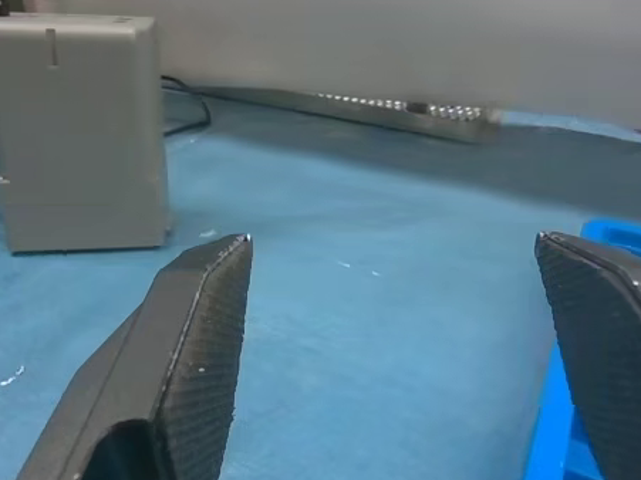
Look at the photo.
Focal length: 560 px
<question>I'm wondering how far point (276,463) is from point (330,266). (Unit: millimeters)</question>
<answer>195</answer>
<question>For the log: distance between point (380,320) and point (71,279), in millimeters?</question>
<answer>228</answer>
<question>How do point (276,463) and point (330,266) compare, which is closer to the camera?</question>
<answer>point (276,463)</answer>
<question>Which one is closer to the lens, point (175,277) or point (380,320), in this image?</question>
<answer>point (175,277)</answer>
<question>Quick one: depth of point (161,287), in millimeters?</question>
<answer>80</answer>
